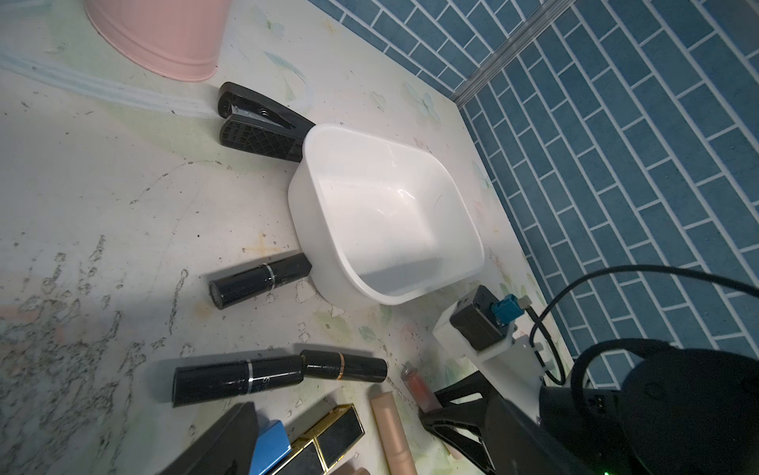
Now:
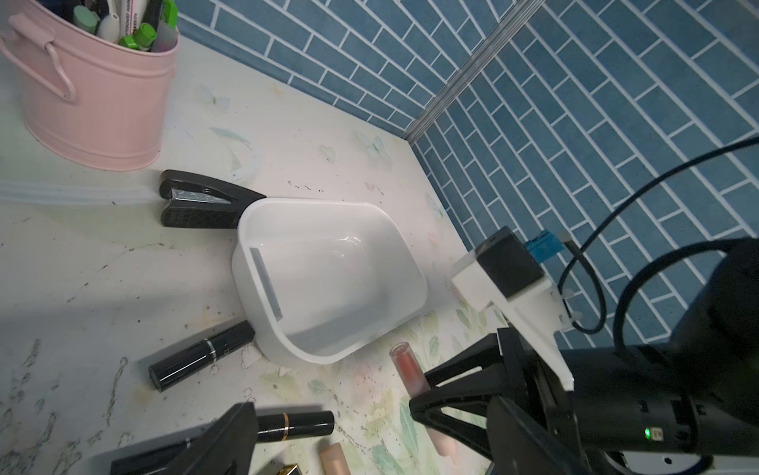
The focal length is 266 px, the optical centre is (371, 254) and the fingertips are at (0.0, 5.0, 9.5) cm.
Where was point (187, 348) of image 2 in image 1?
[247, 270]
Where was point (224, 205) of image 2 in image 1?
[283, 129]
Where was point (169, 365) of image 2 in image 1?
[231, 283]
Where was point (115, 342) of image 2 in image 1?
[176, 252]
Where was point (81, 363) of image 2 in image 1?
[144, 267]
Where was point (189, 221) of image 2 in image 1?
[248, 142]
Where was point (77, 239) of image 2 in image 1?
[138, 142]
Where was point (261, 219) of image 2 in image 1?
[325, 147]
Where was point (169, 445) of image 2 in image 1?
[229, 362]
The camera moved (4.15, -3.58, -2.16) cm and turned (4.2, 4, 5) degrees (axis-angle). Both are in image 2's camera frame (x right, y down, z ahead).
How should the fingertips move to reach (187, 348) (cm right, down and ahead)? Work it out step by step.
In image 1: (247, 270)
Lens distortion: small, but non-square pixels can throw off triangulation
Estimated depth ≈ 21.0 cm
Right of the camera ≈ -14.5 cm
Down from the camera ≈ 6.9 cm
Offset = (right, down, depth) - fingertips = (-14.5, 6.9, 21.0) - (0.0, 5.0, 9.5) = (-14.5, 1.9, 11.5) cm
Between the fingers? no
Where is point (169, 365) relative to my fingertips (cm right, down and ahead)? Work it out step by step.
In image 1: (231, 283)
Lens distortion: small, but non-square pixels can throw off triangulation
Estimated depth ≈ 19.6 cm
Right of the camera ≈ -14.9 cm
Down from the camera ≈ 7.6 cm
Offset = (right, down, depth) - fingertips = (-14.9, 7.6, 19.6) - (0.0, 5.0, 9.5) = (-14.9, 2.6, 10.1) cm
Between the fingers? no
